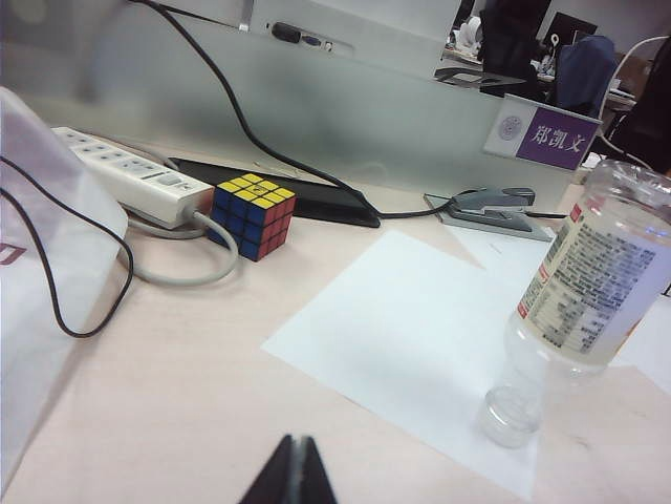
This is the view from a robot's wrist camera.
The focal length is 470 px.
more remote of the spot at pixel <640, 370> and the spot at pixel <525, 38> = The spot at pixel <525, 38>
depth reading for the spot at pixel <364, 203> = 0.615 m
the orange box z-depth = Not in this picture
plastic bottle (x, y) = <583, 306>
